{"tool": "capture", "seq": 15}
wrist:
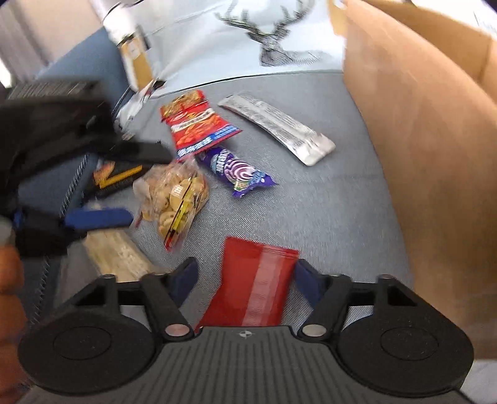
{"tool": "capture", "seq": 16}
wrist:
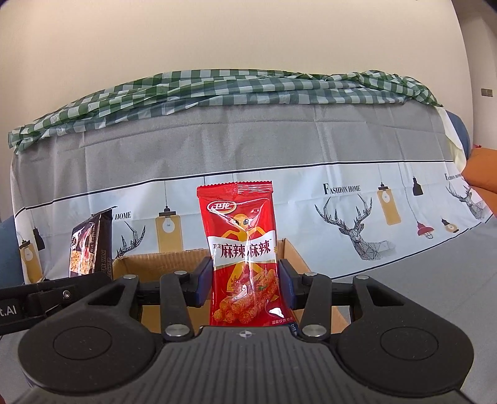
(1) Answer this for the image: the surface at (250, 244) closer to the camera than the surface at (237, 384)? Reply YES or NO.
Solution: NO
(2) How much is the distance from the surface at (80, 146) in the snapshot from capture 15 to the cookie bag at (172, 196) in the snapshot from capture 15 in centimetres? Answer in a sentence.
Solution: Going straight from the surface at (80, 146) in the snapshot from capture 15 to the cookie bag at (172, 196) in the snapshot from capture 15 covers 9.3 cm.
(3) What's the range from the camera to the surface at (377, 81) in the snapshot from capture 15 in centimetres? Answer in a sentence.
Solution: The picture puts the surface at (377, 81) in the snapshot from capture 15 at a depth of 16.5 cm.
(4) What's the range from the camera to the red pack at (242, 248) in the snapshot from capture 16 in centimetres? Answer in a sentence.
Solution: The estimated depth of the red pack at (242, 248) in the snapshot from capture 16 from the camera is 14.7 cm.
